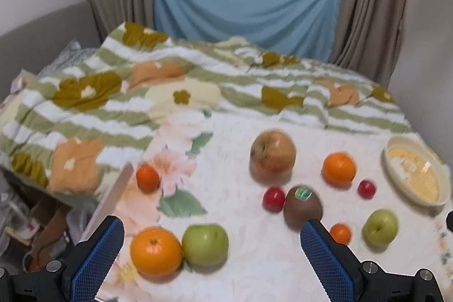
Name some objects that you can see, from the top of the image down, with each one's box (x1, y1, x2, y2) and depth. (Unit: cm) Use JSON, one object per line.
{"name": "pomegranate", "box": [250, 130, 296, 183], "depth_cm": 30.4}
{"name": "large orange fruit", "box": [322, 152, 357, 188], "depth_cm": 31.3}
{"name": "brown avocado", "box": [284, 185, 323, 231], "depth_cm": 26.7}
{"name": "green apple", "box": [362, 209, 399, 247], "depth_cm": 23.2}
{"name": "green apple", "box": [182, 224, 229, 268], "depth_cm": 22.4}
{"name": "large orange fruit", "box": [130, 227, 182, 277], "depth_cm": 21.4}

